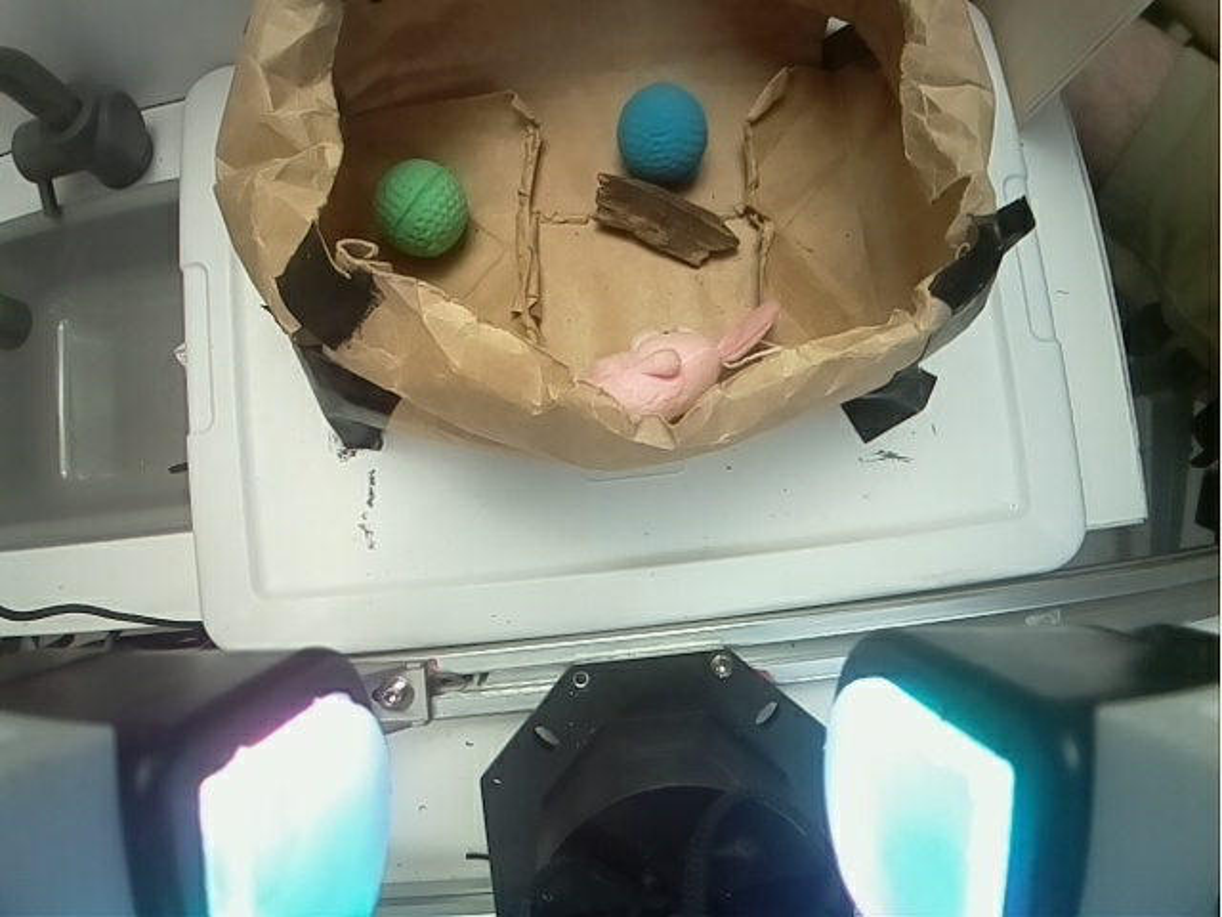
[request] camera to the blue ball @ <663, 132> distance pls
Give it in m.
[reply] About 0.262 m
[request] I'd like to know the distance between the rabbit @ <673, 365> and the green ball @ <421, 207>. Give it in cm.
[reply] About 12.3 cm
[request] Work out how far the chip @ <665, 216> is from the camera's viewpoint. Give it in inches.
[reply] About 11.1 in
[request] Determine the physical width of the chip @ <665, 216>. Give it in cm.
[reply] About 2.5 cm
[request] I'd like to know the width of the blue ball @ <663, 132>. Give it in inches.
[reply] About 1.5 in
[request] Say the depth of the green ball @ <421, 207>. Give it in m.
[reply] About 0.258 m
